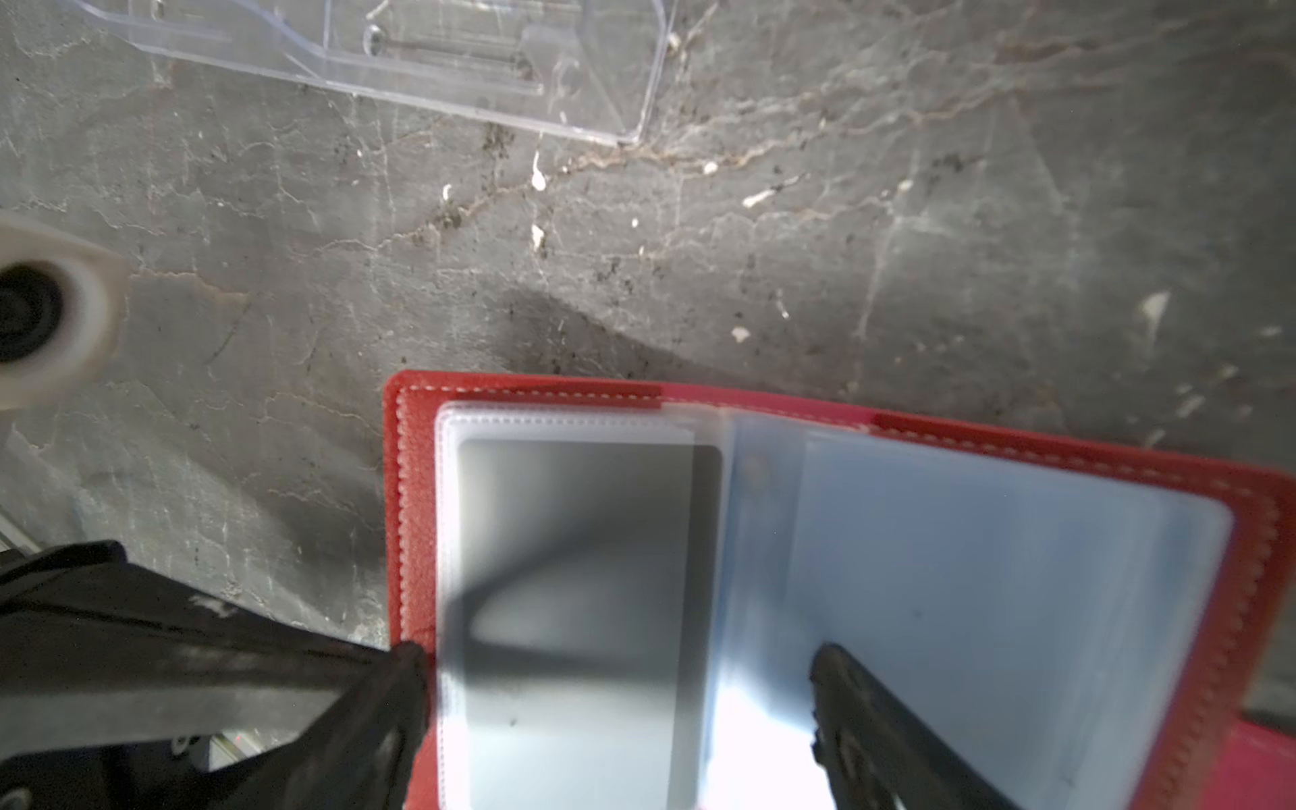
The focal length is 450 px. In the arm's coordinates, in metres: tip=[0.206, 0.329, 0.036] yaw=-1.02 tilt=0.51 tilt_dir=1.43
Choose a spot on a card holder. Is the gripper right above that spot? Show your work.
Card holder: pixel (414, 491)
Spot straight below the gripper: (620, 656)
Gap right in the image ≈ -0.043 m
Gap up in the image ≈ 0.032 m
Image right, in the arm's axes = (cos(yaw), sin(yaw)) = (cos(-1.02), sin(-1.02)) = (0.523, -0.852)
Image up, in the arm's axes = (-sin(yaw), cos(yaw)) = (0.852, 0.523)
Move = gap right × image right + gap up × image up = -0.043 × (0.523, -0.852) + 0.032 × (0.852, 0.523) = (0.005, 0.053) m
Target = tip + move = (0.206, 0.329) + (0.005, 0.053) = (0.211, 0.382) m
Distance to move = √(0.005² + 0.053²) = 0.053 m
Lined up (within 0.02 m)? 0.053 ≥ 0.02, so no
